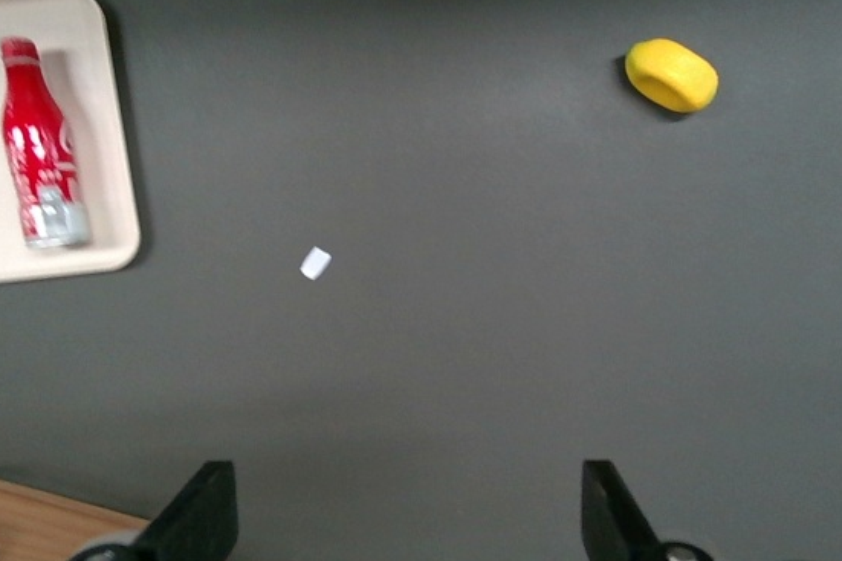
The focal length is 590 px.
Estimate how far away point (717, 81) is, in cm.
53.9
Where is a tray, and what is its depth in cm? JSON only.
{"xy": [57, 16], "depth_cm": 56.2}
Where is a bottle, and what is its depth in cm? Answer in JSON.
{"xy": [54, 219], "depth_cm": 54.6}
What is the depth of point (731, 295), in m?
0.580
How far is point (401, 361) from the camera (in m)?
0.587
